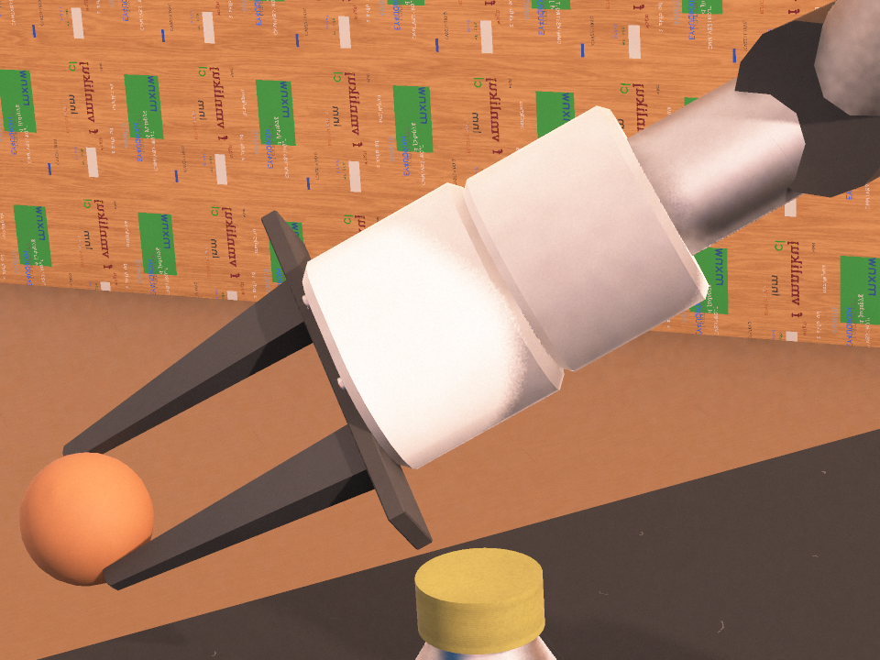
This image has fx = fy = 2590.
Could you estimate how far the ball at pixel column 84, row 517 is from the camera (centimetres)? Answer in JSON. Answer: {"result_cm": 80.9}
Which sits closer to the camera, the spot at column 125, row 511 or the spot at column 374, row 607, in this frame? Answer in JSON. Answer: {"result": "spot at column 125, row 511"}
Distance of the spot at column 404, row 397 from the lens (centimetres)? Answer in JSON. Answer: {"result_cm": 78.4}
